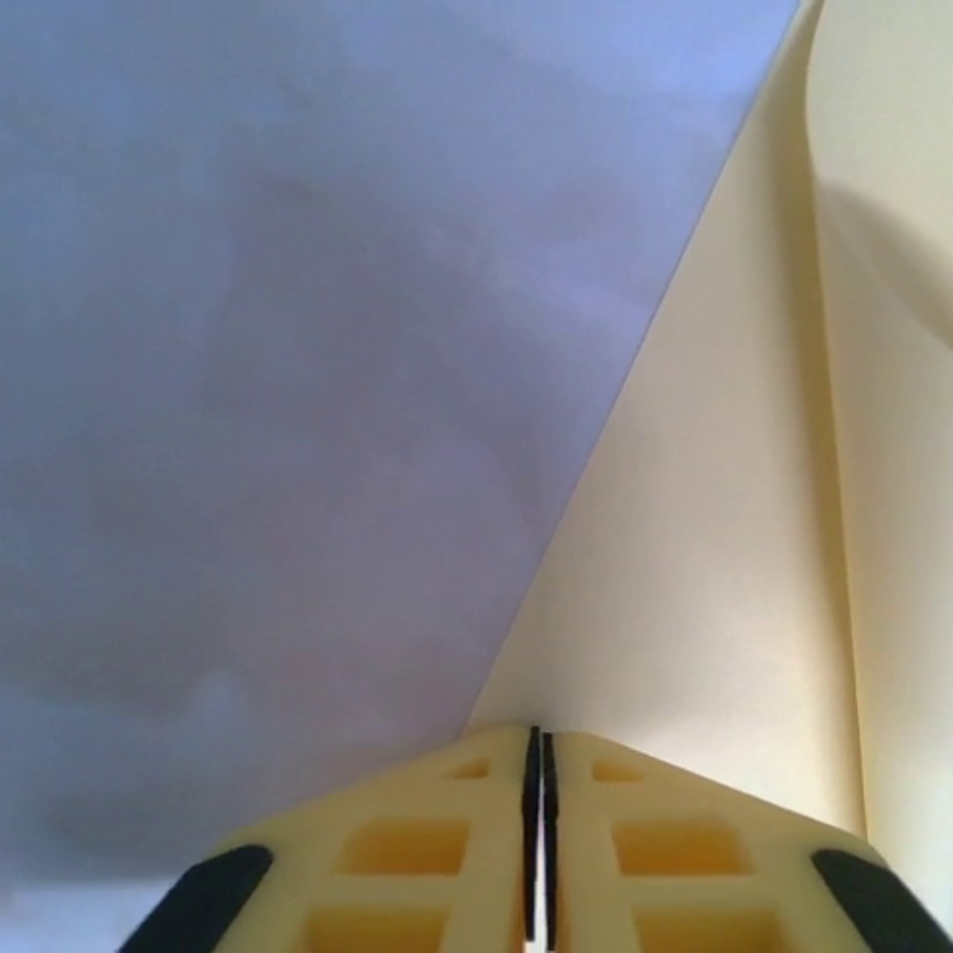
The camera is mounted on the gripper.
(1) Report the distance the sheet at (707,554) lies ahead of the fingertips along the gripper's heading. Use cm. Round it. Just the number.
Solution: 1
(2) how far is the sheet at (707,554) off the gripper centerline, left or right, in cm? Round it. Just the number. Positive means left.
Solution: -2
